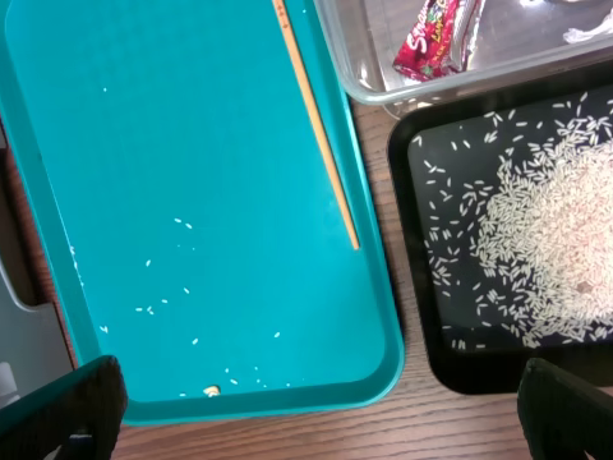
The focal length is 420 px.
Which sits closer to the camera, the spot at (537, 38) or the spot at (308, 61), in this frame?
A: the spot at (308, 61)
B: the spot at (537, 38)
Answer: B
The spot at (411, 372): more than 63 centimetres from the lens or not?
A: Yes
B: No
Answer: B
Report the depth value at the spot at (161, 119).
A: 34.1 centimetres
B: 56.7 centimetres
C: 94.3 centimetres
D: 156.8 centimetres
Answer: A
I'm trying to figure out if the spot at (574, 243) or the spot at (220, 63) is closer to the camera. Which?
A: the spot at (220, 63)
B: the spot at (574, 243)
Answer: B
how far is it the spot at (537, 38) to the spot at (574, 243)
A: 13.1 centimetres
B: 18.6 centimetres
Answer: A
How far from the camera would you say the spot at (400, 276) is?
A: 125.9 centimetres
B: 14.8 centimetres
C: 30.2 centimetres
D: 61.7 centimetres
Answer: C
